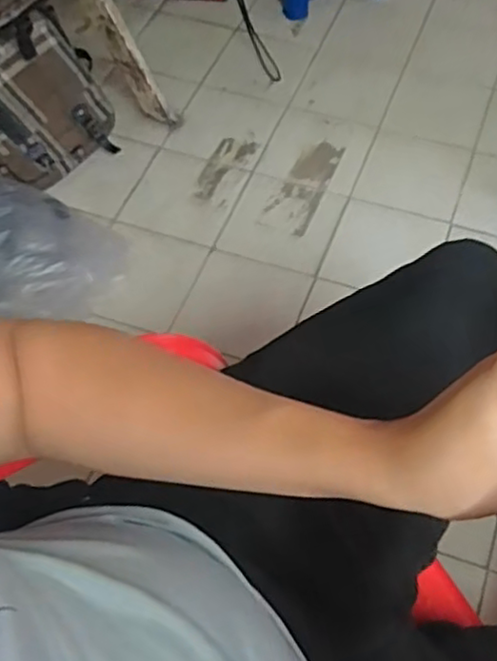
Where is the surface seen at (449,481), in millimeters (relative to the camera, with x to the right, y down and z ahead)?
(88, 65, 276)

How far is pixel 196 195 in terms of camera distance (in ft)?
4.283

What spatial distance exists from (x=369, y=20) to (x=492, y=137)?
444 millimetres

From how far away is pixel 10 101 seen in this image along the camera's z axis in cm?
121.8

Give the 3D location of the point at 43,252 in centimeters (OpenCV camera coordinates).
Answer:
(-31.0, -12.0, 110.4)

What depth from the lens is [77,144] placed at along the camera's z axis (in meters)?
1.288

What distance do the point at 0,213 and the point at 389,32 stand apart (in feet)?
3.067

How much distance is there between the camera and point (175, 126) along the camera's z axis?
1.380 meters

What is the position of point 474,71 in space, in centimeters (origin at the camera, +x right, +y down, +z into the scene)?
(48.5, -54.3, 137.8)

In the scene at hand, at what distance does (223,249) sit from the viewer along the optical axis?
123.2 centimetres

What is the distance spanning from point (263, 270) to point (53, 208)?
0.360 m

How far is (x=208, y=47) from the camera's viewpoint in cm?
161.1

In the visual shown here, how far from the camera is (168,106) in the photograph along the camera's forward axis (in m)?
1.368

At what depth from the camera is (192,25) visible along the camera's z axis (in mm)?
1602

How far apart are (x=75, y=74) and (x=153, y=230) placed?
0.307 meters

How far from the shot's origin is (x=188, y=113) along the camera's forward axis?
1400 millimetres
